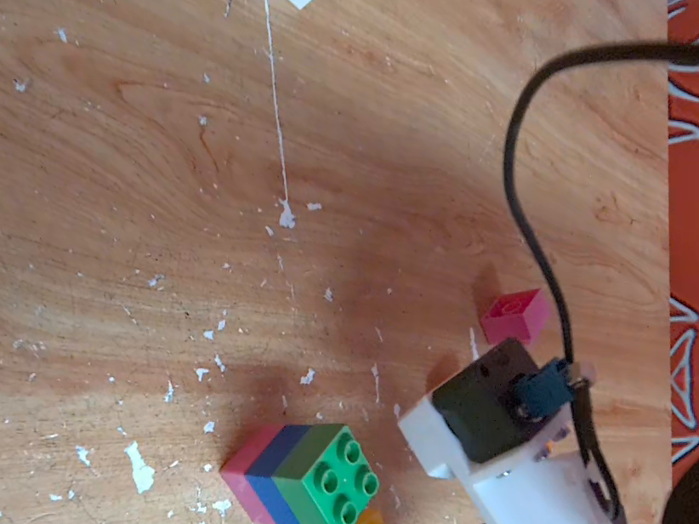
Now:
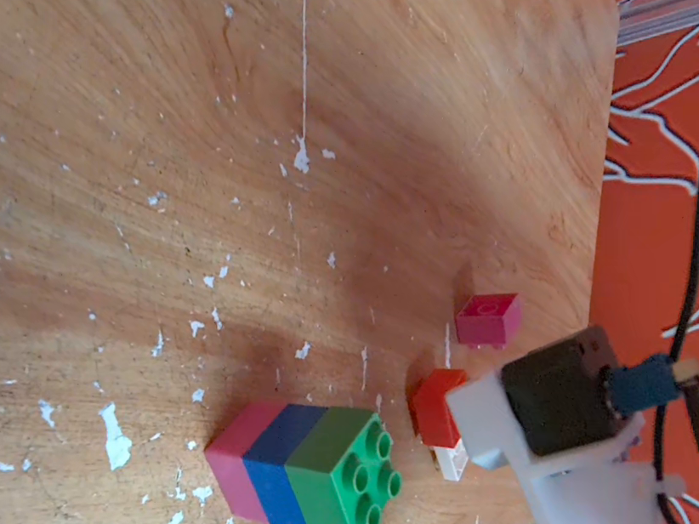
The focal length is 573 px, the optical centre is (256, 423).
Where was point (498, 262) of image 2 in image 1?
[529, 258]
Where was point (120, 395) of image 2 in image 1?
[140, 434]
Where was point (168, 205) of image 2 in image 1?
[166, 283]
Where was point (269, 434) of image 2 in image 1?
[266, 452]
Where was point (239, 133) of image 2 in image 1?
[223, 211]
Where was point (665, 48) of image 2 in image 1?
out of view
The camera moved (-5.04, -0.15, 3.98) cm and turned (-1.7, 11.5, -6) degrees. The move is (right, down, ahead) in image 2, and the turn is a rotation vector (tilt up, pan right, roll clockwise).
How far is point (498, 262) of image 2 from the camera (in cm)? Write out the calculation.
Match in image 1: (529, 258)
Lens distortion: small, but non-square pixels can throw off triangulation
Depth ≈ 42.5 cm
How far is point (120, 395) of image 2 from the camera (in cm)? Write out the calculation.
Match in image 1: (140, 434)
Lens distortion: small
Without the rotation = (140, 434) rotated by (1.7, -11.5, 6) degrees = (14, 398)
Parallax in x = 14 - 120 = -106 px
Pixels from centre = 14 - 256 = -242 px
Depth = (focal length × move right - pixels from centre × move ahead) / parallax = (573 × (-5.04) - (-242) × 3.98) / (-106) = (-2887.92 - (-963.16)) / (-106) = -1924.76 / (-106) = 18.2 cm
